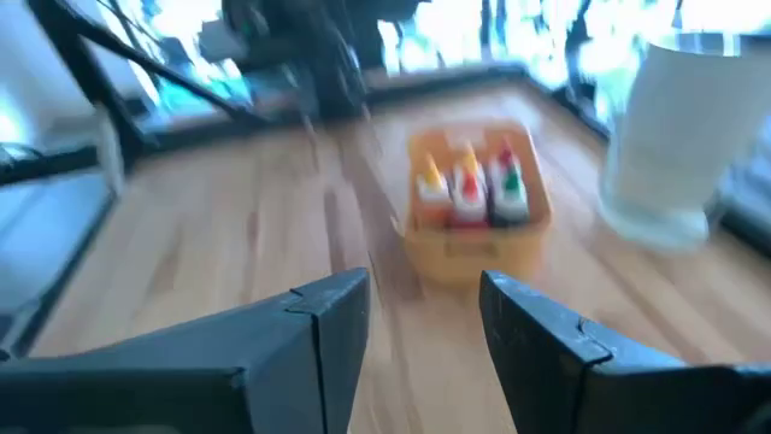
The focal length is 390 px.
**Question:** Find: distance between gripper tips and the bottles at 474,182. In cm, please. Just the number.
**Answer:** 24.1

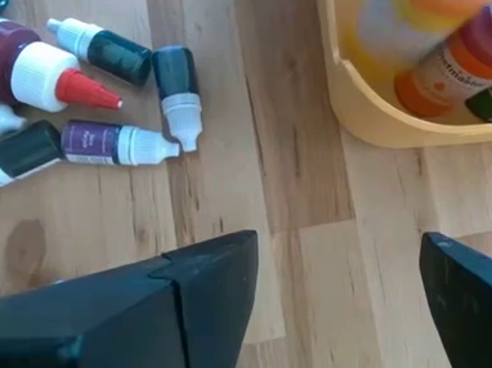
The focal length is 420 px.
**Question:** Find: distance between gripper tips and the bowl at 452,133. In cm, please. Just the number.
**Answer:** 6.2

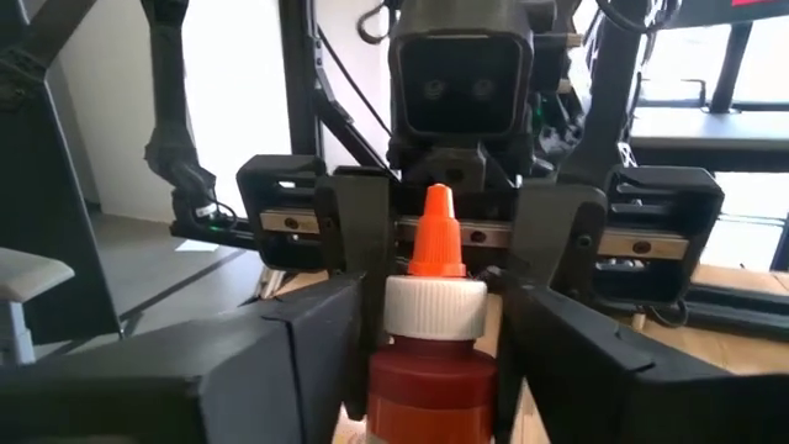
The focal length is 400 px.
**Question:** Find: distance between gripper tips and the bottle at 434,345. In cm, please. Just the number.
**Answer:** 2.0

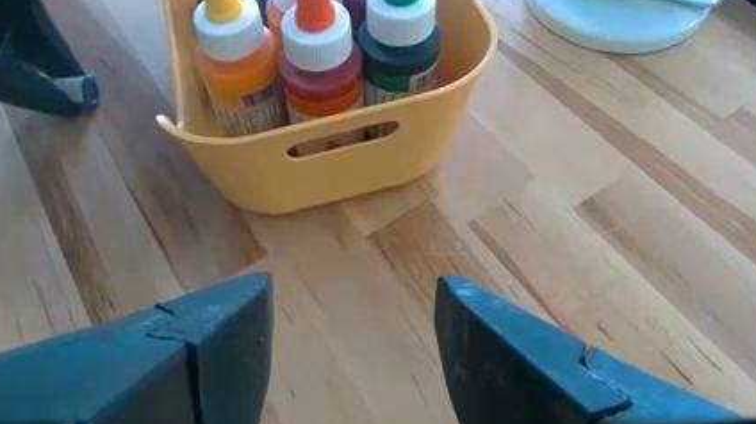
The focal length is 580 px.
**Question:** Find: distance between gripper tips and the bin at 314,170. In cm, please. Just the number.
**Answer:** 15.1

